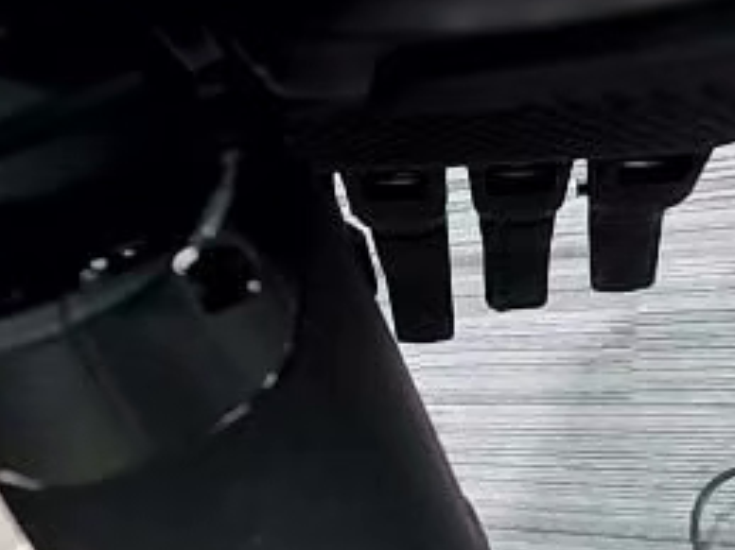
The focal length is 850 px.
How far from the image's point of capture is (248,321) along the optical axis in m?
0.066

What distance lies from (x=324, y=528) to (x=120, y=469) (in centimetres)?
1.8

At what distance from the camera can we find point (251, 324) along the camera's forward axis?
66 mm

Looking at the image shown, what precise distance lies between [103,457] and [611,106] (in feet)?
0.157

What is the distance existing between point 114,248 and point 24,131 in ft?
0.034

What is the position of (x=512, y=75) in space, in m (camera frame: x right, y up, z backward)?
(0.011, 0.014, -0.064)

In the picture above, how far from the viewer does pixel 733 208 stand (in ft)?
2.077

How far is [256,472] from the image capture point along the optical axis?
0.068 metres

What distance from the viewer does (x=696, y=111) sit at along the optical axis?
0.225 ft

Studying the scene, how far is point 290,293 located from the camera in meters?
0.069

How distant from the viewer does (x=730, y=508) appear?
0.558 m

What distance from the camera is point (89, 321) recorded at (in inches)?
2.42

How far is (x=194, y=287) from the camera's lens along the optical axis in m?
0.063

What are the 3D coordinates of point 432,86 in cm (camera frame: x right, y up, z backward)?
(0.5, 1.4, -6.5)

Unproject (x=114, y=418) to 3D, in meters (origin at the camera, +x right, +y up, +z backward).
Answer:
(-0.019, -0.011, -0.064)

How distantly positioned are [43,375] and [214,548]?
0.064 ft

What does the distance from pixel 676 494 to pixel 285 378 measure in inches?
22.67
